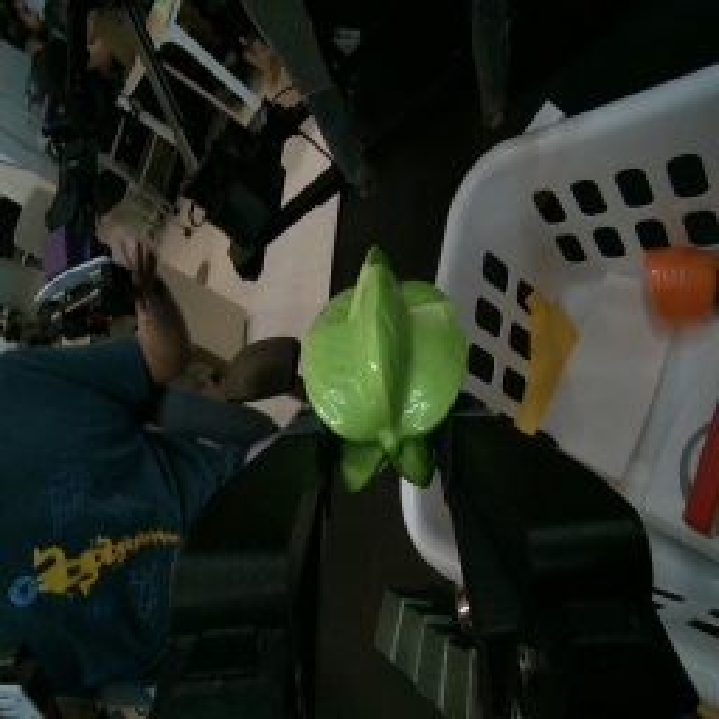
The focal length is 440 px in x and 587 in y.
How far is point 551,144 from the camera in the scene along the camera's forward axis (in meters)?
0.25

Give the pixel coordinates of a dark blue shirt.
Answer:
[113,535]

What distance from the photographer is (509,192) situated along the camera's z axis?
0.28 metres

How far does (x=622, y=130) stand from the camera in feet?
0.74

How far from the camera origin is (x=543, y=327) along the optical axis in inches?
12.56

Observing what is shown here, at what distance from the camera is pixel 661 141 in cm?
22.1

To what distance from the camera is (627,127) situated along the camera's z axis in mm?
223
